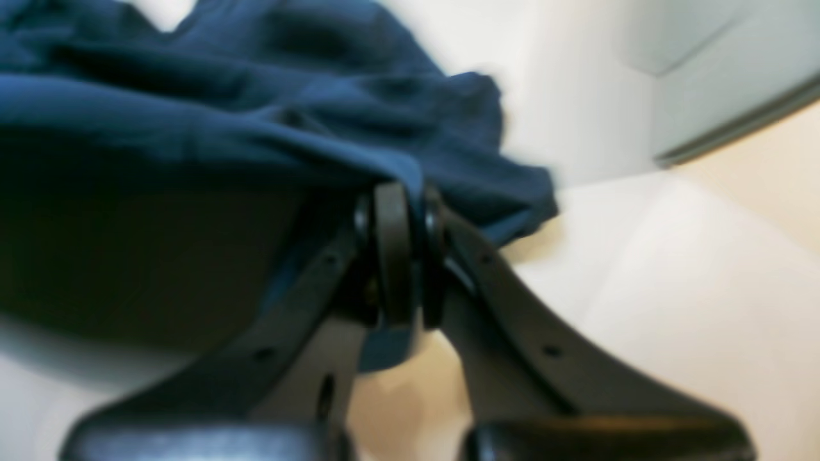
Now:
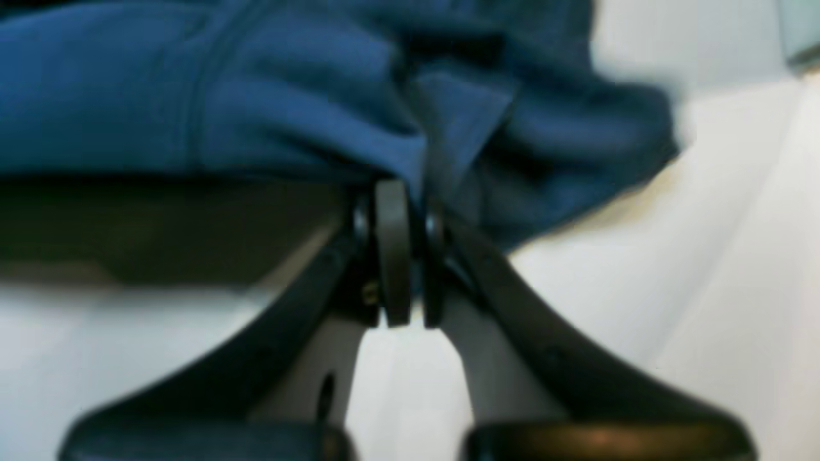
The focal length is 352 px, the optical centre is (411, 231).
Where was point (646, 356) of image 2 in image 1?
hidden
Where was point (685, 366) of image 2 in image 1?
hidden
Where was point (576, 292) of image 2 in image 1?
hidden
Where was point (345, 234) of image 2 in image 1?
on the gripper
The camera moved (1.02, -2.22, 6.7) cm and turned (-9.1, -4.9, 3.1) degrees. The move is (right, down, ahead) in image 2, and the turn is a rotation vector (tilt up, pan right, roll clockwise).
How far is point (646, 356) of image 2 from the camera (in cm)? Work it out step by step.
Same point in image 1: hidden, so can't triangulate
Estimated depth ≈ 20.1 cm
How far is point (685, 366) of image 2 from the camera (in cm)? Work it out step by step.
Same point in image 1: hidden, so can't triangulate
Estimated depth ≈ 20.3 cm
